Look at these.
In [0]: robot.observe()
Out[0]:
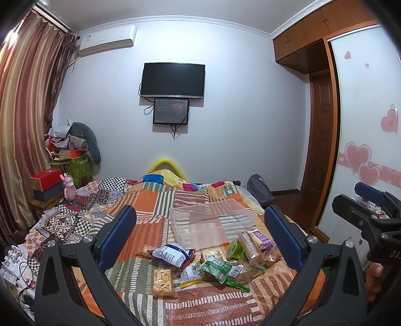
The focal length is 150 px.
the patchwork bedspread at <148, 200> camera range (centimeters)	80.4
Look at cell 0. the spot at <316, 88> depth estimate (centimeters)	167.2
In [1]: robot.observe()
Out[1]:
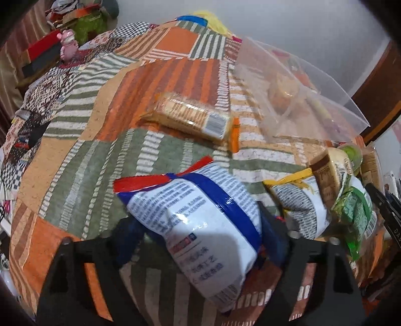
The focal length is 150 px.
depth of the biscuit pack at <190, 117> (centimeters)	14.5
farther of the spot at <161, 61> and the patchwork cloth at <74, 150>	spot at <161, 61>
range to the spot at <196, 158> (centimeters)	14.7
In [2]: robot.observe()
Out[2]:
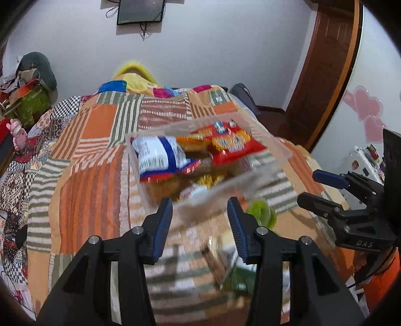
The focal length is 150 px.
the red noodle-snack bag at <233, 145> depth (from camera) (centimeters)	22.8
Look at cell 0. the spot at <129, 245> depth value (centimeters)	41.6
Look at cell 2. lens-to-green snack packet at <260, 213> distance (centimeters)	19.6
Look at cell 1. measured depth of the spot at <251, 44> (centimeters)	16.7
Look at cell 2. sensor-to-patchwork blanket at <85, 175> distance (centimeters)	25.1
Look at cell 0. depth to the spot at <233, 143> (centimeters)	190.1
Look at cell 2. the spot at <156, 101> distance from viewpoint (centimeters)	54.7
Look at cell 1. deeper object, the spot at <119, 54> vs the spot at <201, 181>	spot at <119, 54>
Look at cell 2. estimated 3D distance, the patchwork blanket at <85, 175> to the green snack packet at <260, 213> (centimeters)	33.0
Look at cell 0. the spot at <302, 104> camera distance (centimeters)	193.3
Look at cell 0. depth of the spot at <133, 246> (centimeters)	39.8
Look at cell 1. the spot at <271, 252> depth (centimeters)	6.9
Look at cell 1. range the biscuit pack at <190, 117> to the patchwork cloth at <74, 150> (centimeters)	16.4
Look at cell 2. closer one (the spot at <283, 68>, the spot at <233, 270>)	spot at <233, 270>
